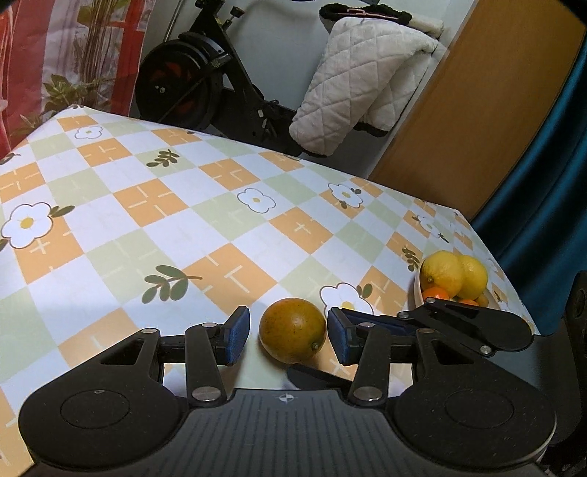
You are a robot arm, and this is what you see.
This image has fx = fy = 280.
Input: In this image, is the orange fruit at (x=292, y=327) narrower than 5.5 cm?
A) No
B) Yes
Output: B
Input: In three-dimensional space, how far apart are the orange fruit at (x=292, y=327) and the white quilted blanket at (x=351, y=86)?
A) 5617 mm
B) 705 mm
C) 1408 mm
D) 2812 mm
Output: B
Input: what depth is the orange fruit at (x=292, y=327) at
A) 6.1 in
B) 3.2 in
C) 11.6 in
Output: A
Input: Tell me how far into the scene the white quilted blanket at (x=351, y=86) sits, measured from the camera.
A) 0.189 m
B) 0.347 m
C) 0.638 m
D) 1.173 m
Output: C
